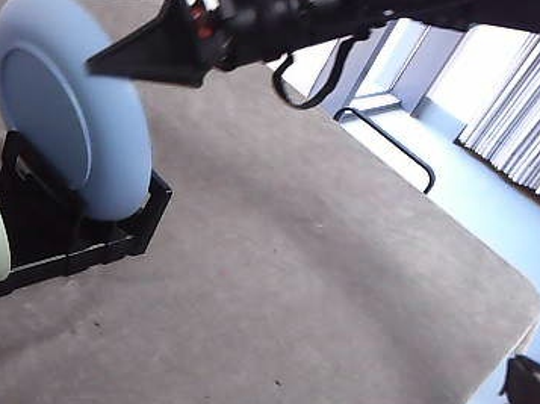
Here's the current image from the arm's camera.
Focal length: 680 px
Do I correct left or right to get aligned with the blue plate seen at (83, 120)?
left
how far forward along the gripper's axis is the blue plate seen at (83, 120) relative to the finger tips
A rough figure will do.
0.38 m
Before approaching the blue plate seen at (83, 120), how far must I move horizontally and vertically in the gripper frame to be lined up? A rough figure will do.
left: 0.12 m and down: 0.04 m
